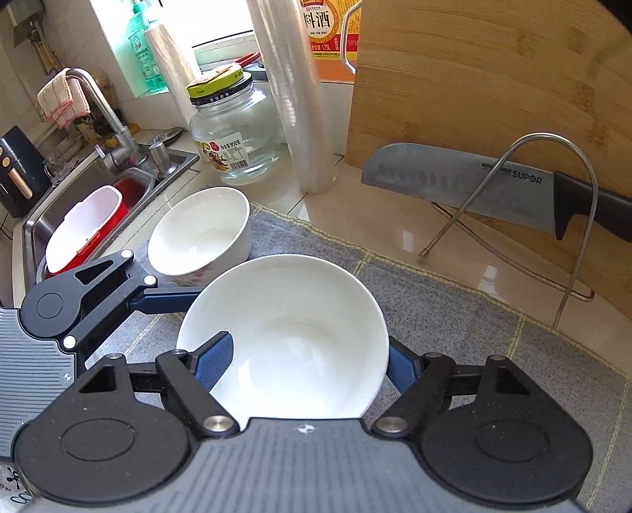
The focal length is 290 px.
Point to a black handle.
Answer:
(602, 204)

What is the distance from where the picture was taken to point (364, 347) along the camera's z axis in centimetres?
13.0

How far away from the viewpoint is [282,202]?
1.117ft

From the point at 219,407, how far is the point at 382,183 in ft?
0.772

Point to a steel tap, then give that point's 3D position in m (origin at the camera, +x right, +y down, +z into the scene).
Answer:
(103, 106), at (-0.411, -0.330, 0.422)

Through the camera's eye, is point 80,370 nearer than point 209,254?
Yes

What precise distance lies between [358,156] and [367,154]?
1.1 centimetres

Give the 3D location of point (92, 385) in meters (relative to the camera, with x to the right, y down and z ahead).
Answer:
(-0.064, 0.035, 0.066)

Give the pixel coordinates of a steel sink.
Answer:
[51,208]

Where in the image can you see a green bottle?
(142, 47)

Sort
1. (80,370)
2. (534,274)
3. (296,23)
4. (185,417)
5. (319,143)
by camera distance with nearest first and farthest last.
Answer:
(185,417), (80,370), (296,23), (534,274), (319,143)

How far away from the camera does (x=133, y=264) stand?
0.540 ft

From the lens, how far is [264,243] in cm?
30.4

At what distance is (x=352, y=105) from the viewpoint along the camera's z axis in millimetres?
233

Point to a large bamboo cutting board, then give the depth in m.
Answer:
(493, 79), 0.140 m

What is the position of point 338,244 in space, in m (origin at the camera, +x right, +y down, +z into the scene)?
(0.032, -0.023, 0.280)

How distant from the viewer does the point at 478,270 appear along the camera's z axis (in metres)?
0.231

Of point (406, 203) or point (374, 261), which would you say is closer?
point (374, 261)

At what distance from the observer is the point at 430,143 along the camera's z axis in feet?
0.657

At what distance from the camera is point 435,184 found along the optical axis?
0.211 m

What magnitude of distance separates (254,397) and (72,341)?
0.101 metres

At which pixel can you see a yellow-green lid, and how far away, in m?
(216, 82), 0.276 m

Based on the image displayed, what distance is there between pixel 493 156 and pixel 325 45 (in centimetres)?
21.9
